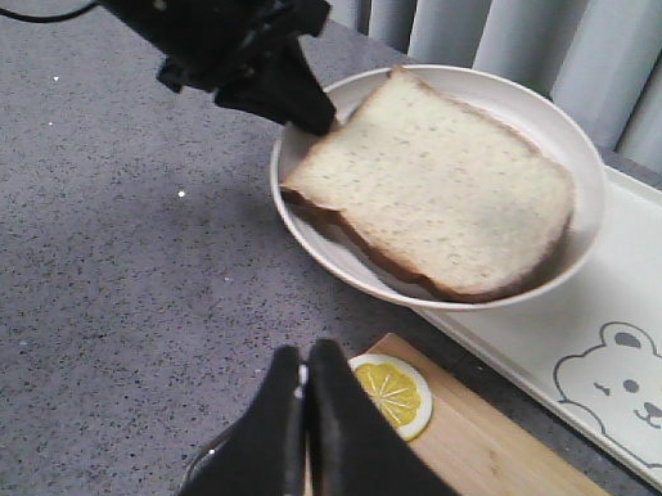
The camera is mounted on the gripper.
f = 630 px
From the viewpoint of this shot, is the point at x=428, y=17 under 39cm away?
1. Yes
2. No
2.
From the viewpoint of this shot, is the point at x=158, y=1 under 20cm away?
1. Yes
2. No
2.
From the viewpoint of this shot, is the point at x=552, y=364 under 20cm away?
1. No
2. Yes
1.
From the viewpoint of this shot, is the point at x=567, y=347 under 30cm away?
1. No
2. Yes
1.
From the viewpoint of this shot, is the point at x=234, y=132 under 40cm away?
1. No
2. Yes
1.
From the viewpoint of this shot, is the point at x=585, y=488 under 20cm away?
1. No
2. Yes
1.
